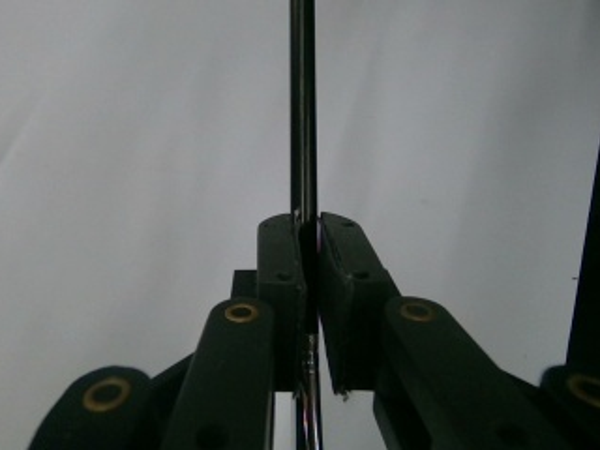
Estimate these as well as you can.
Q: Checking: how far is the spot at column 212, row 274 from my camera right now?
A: 19.0 cm
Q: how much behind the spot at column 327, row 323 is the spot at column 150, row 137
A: 12.3 cm
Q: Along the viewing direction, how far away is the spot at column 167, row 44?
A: 23.1 cm
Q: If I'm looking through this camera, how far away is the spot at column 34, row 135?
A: 21.1 cm
